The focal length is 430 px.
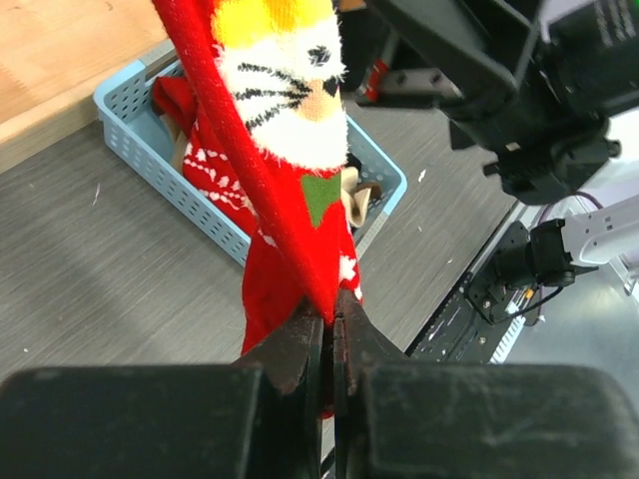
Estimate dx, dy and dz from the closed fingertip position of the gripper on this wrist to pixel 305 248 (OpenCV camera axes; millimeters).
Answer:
(-6, -17, -44)

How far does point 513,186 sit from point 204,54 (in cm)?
26.9

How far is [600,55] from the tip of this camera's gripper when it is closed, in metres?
0.19

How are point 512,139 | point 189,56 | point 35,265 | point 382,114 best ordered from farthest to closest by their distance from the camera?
point 382,114 > point 35,265 > point 512,139 > point 189,56

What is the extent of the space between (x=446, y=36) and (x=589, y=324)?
0.79 meters

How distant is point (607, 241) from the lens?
507 millimetres

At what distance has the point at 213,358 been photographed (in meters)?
0.46

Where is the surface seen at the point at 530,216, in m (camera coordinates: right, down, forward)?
(0.381, -0.042, 0.763)

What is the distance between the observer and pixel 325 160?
104mm

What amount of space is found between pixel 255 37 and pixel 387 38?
141 mm

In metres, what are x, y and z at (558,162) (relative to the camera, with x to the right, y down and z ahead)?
(0.155, -0.050, 0.273)

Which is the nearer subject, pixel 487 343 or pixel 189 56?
pixel 189 56

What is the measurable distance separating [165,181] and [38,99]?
0.512 feet

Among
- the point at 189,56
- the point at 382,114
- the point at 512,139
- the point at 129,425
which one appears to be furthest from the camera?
the point at 382,114

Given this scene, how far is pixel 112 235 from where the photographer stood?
44.4 cm

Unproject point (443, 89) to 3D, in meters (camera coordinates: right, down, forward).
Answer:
(0.056, -0.067, 0.192)

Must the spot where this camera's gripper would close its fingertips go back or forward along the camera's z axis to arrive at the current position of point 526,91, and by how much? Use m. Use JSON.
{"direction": "forward", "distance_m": 0.086}

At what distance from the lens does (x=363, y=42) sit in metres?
0.22

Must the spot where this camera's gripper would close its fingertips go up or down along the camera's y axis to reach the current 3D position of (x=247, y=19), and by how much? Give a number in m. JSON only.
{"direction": "up", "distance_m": 0.063}

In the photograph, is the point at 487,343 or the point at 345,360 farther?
the point at 487,343

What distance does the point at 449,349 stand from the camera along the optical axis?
59.4cm

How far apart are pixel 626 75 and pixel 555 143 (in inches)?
2.50

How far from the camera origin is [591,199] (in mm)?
842

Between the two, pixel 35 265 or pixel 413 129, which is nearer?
pixel 35 265

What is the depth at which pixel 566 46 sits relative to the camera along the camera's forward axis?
0.22 m

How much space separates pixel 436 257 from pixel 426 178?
0.13 m

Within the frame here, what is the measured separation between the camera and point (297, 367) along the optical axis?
0.258 feet
